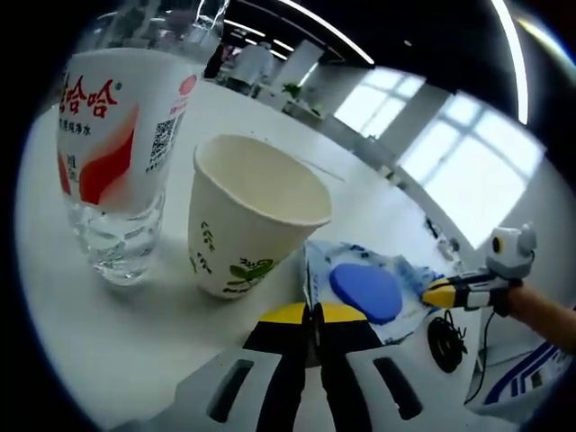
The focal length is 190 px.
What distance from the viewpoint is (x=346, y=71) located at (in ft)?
12.617

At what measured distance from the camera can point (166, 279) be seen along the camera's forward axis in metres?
0.090

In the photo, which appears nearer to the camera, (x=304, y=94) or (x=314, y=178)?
(x=314, y=178)

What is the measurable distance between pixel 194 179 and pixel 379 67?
4966mm

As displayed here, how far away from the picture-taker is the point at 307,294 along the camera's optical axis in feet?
0.434

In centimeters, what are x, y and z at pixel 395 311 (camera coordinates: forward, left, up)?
(17.3, -9.6, -9.8)

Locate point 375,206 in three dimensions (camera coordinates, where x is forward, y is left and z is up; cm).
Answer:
(49.2, -18.7, 3.9)

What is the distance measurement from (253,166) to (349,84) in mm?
5002

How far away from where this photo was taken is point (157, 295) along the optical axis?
0.080 metres

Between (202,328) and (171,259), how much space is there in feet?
0.162

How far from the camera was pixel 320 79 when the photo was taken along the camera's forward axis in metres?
4.602

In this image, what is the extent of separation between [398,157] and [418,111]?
952mm

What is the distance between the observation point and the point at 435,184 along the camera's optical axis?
207.4 cm

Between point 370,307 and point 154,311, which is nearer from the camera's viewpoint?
point 154,311

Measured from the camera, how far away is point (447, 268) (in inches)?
22.80

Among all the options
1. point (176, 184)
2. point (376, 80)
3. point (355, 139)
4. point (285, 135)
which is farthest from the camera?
point (376, 80)

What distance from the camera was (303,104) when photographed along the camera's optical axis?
301.0 cm

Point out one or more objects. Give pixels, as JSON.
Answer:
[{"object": "red-and-white label", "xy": [118, 154]}]
